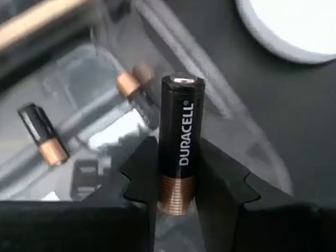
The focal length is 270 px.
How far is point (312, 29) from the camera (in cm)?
22.5
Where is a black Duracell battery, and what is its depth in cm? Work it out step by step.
Pixel: (179, 131)
Opposite edges: (175, 215), (183, 74)
Span in pixels = √((183 − 175)² + (215 − 74)²) = 141 px
Actual span ≈ 4.7 cm
Depth = focal length × actual span / span in pixels = 270 × 4.7 / 141 = 9.0 cm
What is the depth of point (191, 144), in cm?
8.9
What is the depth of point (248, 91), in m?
0.244
